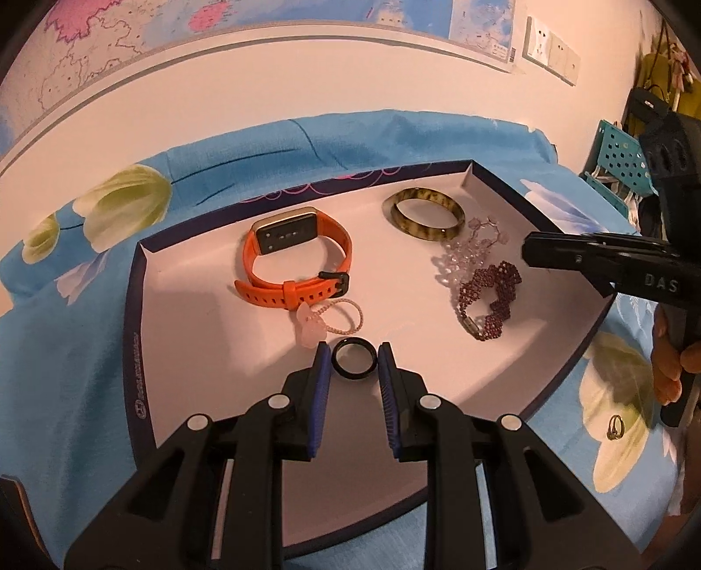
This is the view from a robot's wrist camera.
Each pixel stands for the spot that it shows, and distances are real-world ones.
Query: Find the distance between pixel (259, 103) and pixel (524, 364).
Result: 310mm.
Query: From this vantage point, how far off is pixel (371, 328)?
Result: 142mm.
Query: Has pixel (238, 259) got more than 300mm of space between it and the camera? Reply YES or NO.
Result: NO.
